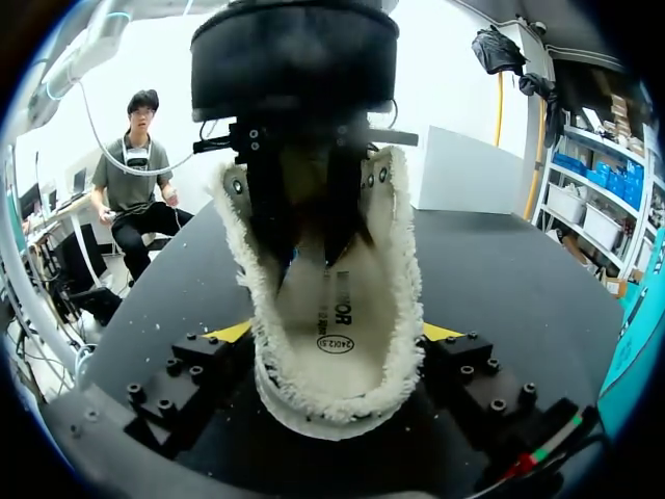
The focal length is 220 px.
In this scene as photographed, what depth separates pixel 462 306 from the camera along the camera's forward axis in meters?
0.15

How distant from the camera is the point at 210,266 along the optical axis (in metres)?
0.18

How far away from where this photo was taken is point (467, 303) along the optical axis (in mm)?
152

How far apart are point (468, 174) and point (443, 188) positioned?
0.205 feet

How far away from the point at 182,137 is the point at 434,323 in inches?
70.12

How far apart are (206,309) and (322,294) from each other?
0.290 ft

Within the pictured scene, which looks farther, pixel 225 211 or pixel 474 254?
pixel 474 254

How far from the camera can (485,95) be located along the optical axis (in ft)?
3.88

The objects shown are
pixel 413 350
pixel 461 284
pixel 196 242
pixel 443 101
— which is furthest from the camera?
pixel 443 101

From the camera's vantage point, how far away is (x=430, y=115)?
1351 mm

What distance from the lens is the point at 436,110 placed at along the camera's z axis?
4.359 ft

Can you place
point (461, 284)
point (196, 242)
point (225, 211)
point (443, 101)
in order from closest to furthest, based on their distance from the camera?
1. point (225, 211)
2. point (461, 284)
3. point (196, 242)
4. point (443, 101)

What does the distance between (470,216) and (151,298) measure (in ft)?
1.50

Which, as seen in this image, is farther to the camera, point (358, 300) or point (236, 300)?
point (236, 300)

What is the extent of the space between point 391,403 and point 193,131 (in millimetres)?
1749

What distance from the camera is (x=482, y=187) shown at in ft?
1.12

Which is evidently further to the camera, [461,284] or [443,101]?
[443,101]

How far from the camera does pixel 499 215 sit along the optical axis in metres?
0.37

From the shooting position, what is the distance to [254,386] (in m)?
0.09

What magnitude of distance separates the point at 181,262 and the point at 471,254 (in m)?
0.32

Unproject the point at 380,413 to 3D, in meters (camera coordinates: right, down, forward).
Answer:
(0.016, 0.059, 0.060)

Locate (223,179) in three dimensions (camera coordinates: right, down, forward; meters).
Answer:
(-0.063, -0.039, 0.109)

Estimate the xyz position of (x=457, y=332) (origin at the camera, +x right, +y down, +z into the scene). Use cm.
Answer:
(8.5, 5.9, 12.7)
